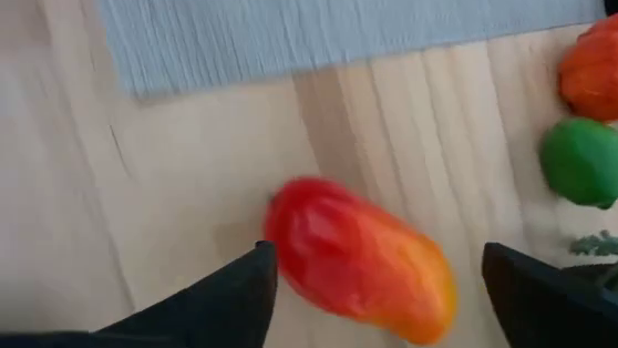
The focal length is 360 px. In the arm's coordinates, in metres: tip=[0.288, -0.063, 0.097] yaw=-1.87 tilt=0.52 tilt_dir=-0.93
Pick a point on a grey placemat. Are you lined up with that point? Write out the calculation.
Grey placemat: pixel (195, 40)
Spot straight below the gripper: (333, 240)
Error right in the picture: about -0.065 m
Error up in the picture: about 0.103 m
Picture right, in the arm's axes = (cos(yaw), sin(yaw)) = (cos(-1.87), sin(-1.87)) = (-0.295, -0.956)
Picture up, in the arm's axes = (-sin(yaw), cos(yaw)) = (0.956, -0.295)
Move = error right * picture right + error up * picture up = -0.065 * (-0.295, -0.956) + 0.103 * (0.956, -0.295) = (0.118, 0.032) m
Goal = tip + move = (0.288, -0.063) + (0.118, 0.032) = (0.406, -0.031) m
Length of the move = sqrt(0.118^2 + 0.032^2) = 0.122 m
Lined up (within 0.02 m)? 0.122 >= 0.02, so no
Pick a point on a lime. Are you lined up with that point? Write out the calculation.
Lime: pixel (584, 154)
Spot straight below the gripper: (333, 240)
Error right in the picture: about 0.179 m
Error up in the picture: about 0.053 m
Picture right, in the arm's axes = (cos(yaw), sin(yaw)) = (cos(-1.87), sin(-1.87)) = (-0.295, -0.956)
Picture up, in the arm's axes = (-sin(yaw), cos(yaw)) = (0.956, -0.295)
Move = error right * picture right + error up * picture up = 0.179 * (-0.295, -0.956) + 0.053 * (0.956, -0.295) = (-0.002, -0.187) m
Goal = tip + move = (0.288, -0.063) + (-0.002, -0.187) = (0.286, -0.250) m
Length of the move = sqrt((-0.002)^2 + (-0.187)^2) = 0.187 m
Lined up (within 0.02 m)? 0.187 >= 0.02, so no
